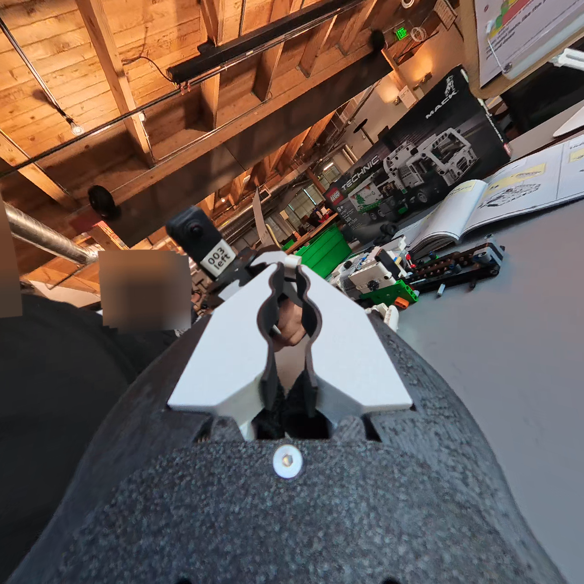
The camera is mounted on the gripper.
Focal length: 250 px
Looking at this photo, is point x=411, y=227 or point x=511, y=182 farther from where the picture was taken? point x=411, y=227
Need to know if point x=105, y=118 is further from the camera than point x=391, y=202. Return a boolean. true
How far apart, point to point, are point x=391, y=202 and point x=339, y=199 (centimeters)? 14.1 centimetres
